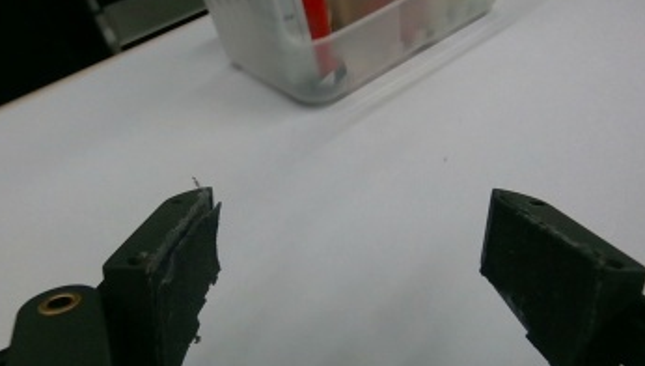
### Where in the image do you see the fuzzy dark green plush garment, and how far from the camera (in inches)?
I can't see the fuzzy dark green plush garment here.

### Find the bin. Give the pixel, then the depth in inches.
(368, 34), 10.3 inches

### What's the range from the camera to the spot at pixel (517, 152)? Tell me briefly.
9.1 inches or so.

